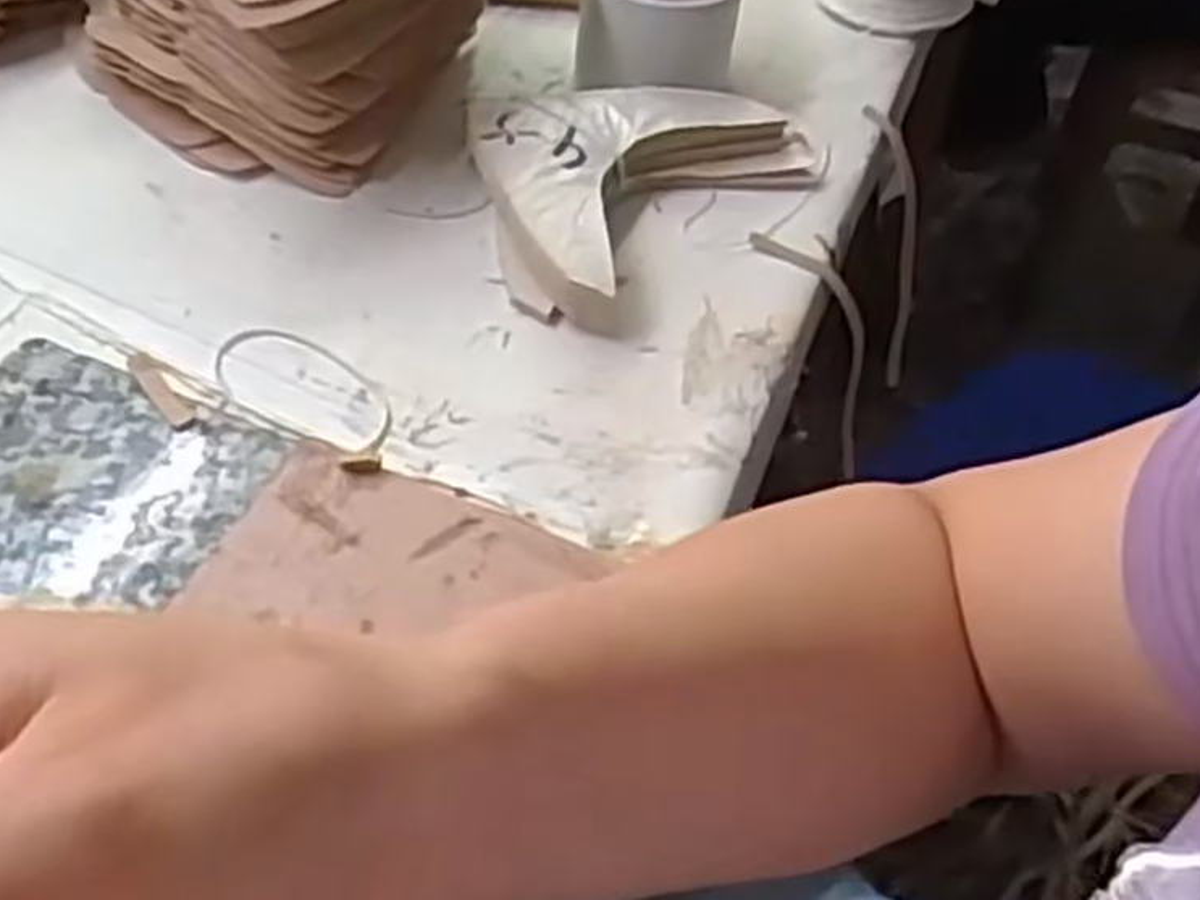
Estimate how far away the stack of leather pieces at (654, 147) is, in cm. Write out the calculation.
Edge pixels: (476, 164), (820, 164)
True span ~ 17.9 cm
Span in the image = 820 - 476 = 344 px
Focal length ~ 1280 px
Depth = focal length * true span / span in the image = 1280 * 17.9 / 344 = 66.6 cm
